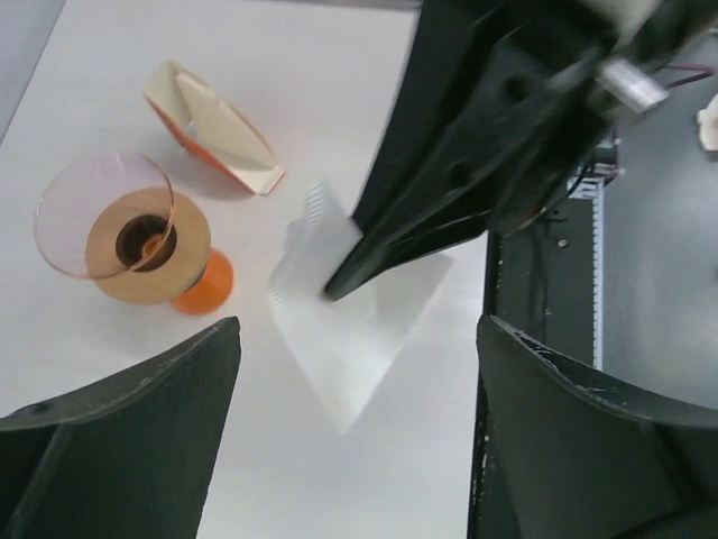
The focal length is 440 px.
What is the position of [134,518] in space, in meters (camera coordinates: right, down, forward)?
(-0.043, 0.046, 0.082)

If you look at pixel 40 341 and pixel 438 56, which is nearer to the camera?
pixel 438 56

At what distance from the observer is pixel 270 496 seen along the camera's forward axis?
18.94 inches

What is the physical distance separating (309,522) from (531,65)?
19.49 inches

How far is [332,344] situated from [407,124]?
0.311 feet

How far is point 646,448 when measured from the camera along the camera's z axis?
0.062 metres

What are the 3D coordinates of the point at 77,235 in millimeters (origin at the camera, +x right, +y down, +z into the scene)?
(-257, -34, 392)

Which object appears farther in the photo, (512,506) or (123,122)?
(123,122)

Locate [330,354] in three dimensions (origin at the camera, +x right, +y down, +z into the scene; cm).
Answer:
(-1.4, 3.5, 18.7)

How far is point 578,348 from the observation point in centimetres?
51.8

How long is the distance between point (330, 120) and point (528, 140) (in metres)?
0.523

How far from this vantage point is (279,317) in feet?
0.558

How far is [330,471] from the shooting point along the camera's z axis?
48.8 cm

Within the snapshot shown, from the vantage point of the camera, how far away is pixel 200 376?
0.113 metres

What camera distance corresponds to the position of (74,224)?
0.391 metres

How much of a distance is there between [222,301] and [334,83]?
35.5 cm

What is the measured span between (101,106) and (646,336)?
2.639 ft

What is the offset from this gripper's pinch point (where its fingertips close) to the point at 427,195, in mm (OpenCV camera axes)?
(25, -45, 6)

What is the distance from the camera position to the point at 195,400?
11.0cm

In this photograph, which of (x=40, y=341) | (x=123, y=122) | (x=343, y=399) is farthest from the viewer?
(x=123, y=122)

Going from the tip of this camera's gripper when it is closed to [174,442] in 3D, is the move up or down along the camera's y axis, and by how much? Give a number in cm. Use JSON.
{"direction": "down", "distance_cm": 2.1}

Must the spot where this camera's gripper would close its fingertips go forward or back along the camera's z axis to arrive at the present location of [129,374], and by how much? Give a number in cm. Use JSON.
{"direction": "back", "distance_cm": 5.4}

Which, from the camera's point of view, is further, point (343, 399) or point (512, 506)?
point (512, 506)

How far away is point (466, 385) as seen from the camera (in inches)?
20.18

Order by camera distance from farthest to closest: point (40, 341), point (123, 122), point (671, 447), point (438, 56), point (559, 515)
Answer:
point (123, 122) → point (40, 341) → point (438, 56) → point (559, 515) → point (671, 447)

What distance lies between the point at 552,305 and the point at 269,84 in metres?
0.500

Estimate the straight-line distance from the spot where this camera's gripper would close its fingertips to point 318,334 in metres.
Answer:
0.039
